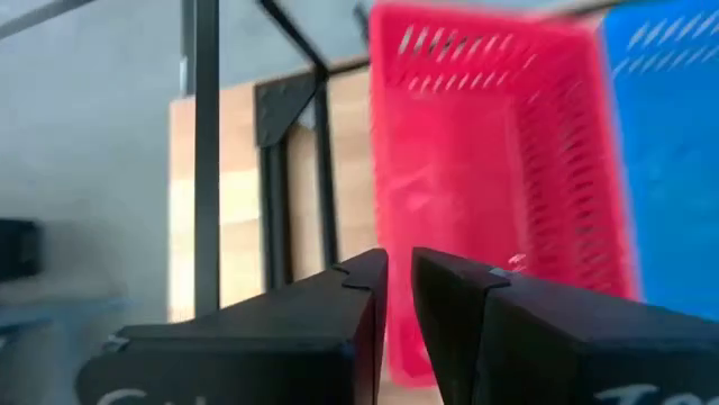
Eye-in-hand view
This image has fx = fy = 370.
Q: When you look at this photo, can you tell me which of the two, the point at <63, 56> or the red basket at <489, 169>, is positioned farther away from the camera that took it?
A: The point at <63, 56>
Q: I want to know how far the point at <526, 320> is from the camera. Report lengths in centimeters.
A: Approx. 4.9 cm
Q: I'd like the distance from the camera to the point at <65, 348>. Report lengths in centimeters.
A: Approx. 103.7 cm
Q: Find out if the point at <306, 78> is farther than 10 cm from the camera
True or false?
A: True
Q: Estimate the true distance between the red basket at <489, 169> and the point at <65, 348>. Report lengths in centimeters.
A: Approx. 130.9 cm
